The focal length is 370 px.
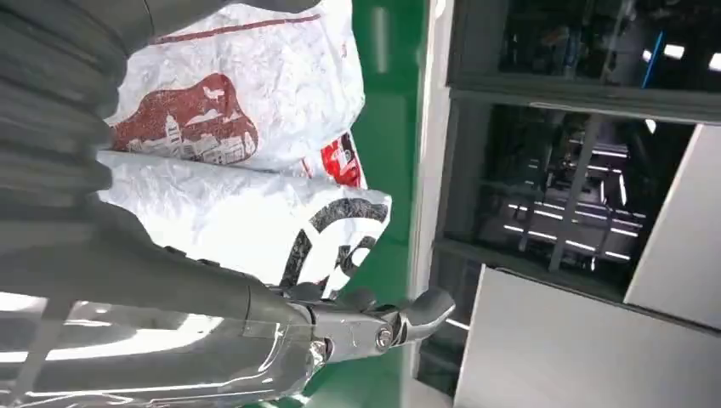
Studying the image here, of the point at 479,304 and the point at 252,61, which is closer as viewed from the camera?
the point at 252,61

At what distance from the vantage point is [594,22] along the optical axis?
2.134m

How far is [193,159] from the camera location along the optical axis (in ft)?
0.958

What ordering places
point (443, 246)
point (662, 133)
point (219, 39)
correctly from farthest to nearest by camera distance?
point (443, 246) > point (662, 133) > point (219, 39)

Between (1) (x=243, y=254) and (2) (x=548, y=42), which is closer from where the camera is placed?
(1) (x=243, y=254)

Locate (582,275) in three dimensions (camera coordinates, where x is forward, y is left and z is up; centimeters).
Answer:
(257.8, -156.5, -49.0)

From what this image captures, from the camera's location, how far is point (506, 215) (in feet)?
8.990

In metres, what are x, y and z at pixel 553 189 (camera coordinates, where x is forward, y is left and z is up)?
(2.536, -1.329, 0.121)

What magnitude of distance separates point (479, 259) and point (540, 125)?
3.540 feet

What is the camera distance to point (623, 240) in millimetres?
2400

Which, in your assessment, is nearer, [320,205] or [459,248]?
[320,205]

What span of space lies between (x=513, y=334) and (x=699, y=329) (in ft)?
3.564

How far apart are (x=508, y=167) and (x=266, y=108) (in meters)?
2.575

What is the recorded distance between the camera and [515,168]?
8.569ft

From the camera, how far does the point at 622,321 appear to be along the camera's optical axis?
2412 millimetres

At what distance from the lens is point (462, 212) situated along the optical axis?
9.445ft

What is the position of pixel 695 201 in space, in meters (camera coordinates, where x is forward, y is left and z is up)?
(2.111, -1.936, 0.027)

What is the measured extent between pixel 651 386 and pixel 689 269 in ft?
2.756

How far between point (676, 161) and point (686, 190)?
17.7cm

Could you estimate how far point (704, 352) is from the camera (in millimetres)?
2251

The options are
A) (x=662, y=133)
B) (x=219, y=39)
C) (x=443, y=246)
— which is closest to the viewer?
(x=219, y=39)

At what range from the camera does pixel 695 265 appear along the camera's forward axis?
219.2cm

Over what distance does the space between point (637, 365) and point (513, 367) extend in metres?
0.789
